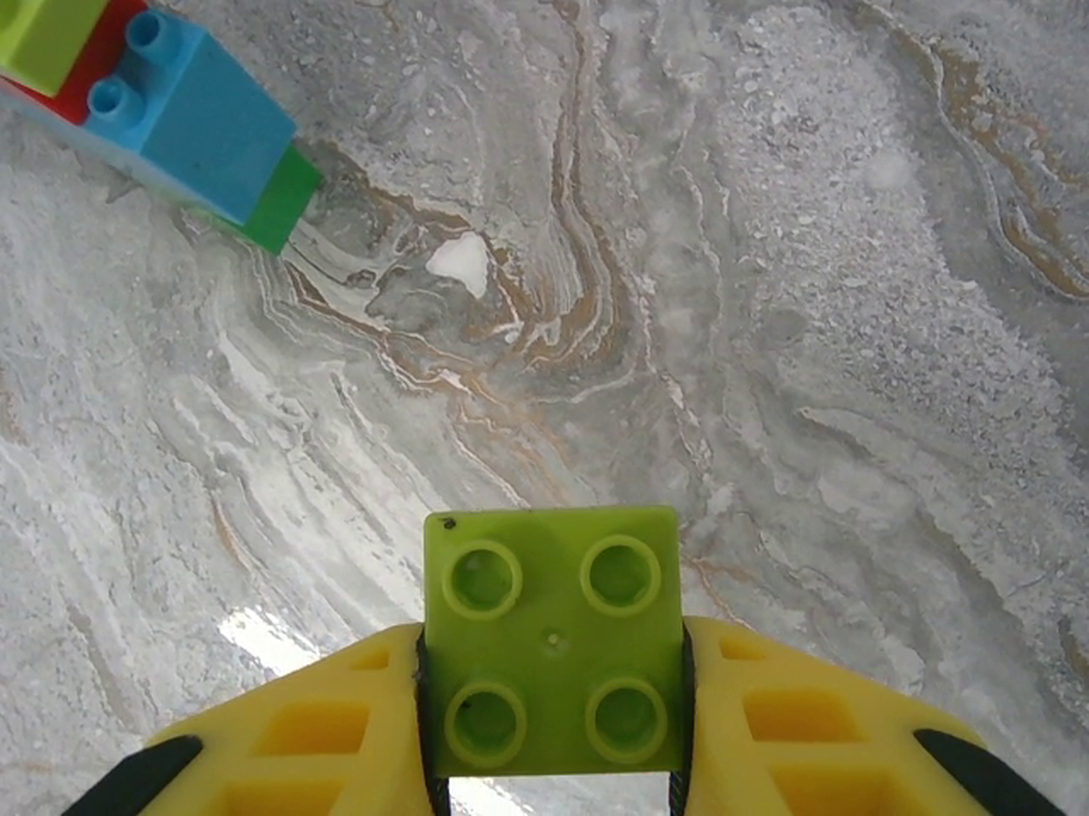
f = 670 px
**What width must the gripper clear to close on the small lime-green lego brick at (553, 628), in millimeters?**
Approx. 31 mm.

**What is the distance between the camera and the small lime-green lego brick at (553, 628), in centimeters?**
Approx. 8.0 cm.

